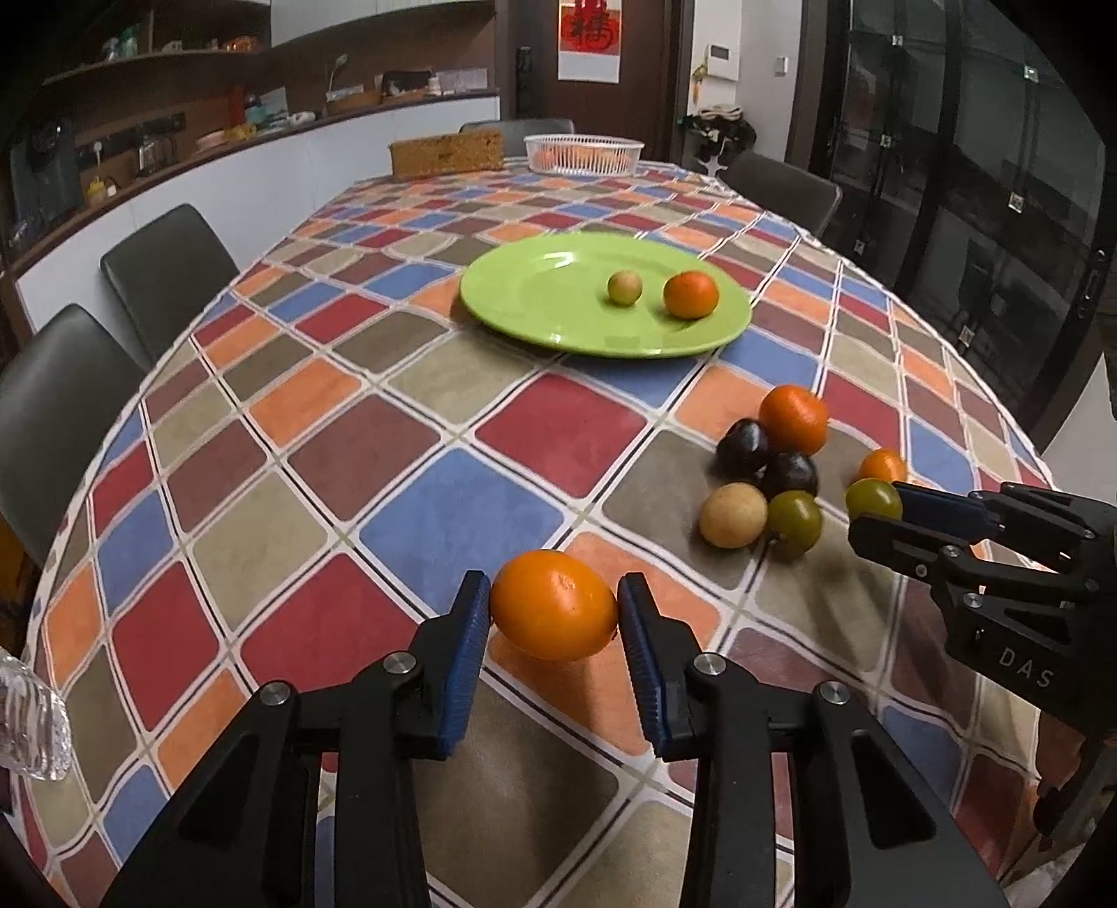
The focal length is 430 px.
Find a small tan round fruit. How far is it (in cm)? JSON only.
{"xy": [734, 512], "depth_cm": 15.8}
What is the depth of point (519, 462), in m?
0.203
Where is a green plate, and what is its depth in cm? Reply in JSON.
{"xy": [541, 288], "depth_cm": 31.5}
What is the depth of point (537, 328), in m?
0.258
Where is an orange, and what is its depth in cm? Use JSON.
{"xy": [549, 600], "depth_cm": 10.7}
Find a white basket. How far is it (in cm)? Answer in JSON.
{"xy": [567, 156], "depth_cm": 69.8}
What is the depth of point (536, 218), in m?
0.477
